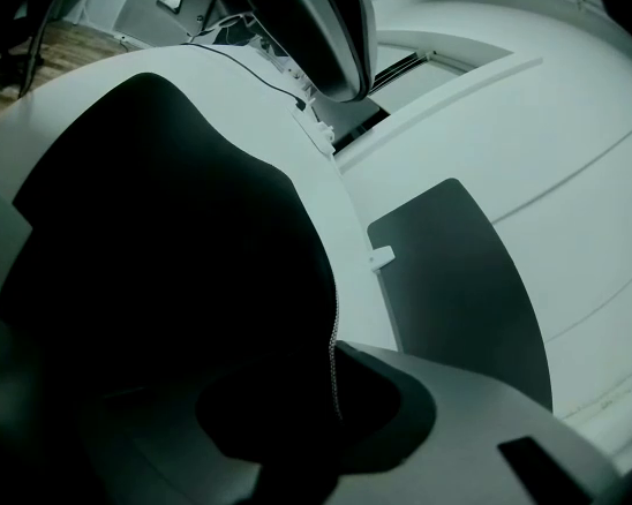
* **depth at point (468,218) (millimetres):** 269
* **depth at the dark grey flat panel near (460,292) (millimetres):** 252
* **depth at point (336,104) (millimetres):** 672
